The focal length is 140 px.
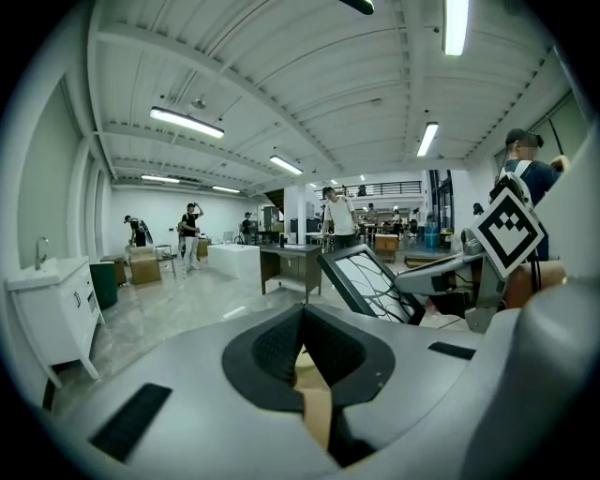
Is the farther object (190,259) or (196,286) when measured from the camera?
(190,259)

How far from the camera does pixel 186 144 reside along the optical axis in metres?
2.111

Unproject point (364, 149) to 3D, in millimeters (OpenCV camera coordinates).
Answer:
(1545, -2179, 3020)

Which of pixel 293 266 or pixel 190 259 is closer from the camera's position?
pixel 293 266

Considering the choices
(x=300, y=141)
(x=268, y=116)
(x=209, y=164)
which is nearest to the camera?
(x=268, y=116)

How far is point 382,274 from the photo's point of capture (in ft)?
0.677

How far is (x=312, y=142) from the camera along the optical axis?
2.645 meters

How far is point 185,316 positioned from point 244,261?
1589mm

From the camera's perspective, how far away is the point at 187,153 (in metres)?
2.618

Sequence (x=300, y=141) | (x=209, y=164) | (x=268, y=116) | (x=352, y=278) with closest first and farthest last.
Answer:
(x=352, y=278), (x=268, y=116), (x=300, y=141), (x=209, y=164)

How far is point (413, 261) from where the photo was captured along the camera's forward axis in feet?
10.878

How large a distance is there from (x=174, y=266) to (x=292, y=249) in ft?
12.628

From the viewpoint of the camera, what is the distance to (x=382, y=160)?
350.4 centimetres

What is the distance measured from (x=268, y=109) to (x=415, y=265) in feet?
15.452

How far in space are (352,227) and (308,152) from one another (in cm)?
222.7

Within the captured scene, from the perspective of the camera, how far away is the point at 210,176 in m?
4.075

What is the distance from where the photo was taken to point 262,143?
9.148 feet

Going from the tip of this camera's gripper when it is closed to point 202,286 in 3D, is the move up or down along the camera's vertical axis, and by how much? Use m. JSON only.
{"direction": "down", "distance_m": 0.857}

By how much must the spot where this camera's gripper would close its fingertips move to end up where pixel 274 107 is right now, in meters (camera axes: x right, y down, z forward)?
(-0.414, -1.966, 1.518)

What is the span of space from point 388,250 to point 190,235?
526.3 cm

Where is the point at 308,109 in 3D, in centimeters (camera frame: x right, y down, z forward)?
(11.3, -206.5, 181.9)

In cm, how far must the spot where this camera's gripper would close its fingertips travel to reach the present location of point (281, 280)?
218.9

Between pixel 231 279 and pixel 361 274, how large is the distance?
299.9 cm

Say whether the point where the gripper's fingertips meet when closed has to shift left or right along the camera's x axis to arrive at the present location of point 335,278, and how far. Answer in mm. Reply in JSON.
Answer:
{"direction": "right", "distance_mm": 37}

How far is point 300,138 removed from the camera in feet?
7.817

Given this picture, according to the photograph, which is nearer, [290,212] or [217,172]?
[217,172]

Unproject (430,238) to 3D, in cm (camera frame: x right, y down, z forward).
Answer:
(484.8, 5.2, 424.7)
